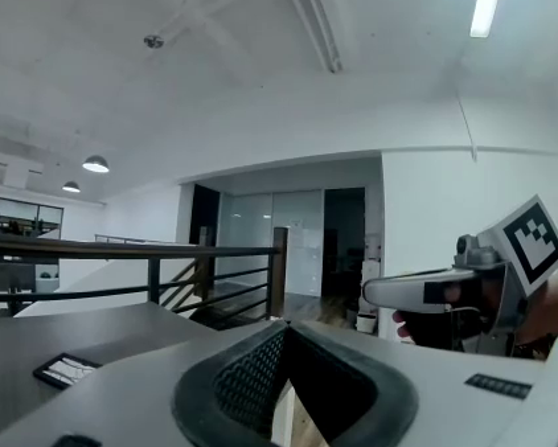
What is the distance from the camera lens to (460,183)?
1655 millimetres

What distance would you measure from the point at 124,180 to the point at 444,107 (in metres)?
6.573

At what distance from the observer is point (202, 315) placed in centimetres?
287.7

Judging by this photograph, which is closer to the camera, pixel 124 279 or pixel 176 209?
pixel 124 279

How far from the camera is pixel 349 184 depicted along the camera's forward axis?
4.182m

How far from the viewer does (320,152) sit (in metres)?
2.329

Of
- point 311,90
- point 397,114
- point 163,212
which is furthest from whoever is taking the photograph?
point 163,212

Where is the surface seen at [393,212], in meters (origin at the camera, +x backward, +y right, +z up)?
(-1.972, 1.239, 0.124)

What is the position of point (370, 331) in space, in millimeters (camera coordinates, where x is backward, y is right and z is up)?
(-2216, 1162, -1385)

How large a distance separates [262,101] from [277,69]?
0.534m

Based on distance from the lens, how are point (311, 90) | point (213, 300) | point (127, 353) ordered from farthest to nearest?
point (311, 90), point (213, 300), point (127, 353)

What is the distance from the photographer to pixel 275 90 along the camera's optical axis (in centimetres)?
273.4

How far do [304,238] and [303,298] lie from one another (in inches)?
52.18

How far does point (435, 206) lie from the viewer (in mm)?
1772

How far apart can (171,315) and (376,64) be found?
3352 millimetres

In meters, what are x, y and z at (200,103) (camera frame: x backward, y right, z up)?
(-3.382, -1.524, 2.292)

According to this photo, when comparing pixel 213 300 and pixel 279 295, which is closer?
pixel 213 300

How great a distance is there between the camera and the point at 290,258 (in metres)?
4.633

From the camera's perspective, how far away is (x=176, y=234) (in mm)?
3902

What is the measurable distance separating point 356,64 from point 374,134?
1115 mm

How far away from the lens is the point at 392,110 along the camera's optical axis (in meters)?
1.991

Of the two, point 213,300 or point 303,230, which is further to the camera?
point 303,230

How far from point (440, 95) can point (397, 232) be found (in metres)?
1.776
